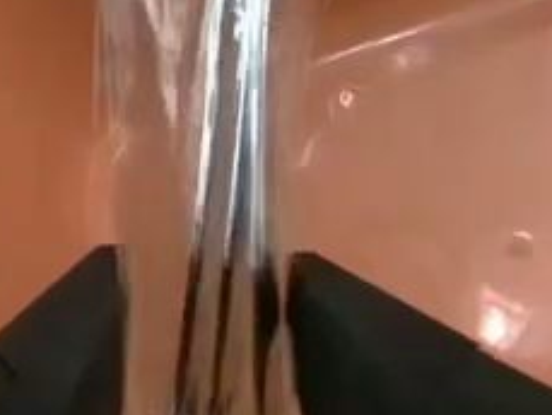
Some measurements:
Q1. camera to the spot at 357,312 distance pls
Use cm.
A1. 8.9

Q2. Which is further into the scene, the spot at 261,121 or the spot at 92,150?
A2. spot at 92,150

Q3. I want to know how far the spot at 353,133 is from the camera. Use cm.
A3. 17.7

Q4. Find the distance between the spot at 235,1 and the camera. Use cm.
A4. 9.5

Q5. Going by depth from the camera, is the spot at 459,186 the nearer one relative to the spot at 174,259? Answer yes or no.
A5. no

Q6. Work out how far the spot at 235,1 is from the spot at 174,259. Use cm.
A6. 3.3

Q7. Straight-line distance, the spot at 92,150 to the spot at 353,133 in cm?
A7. 5.8

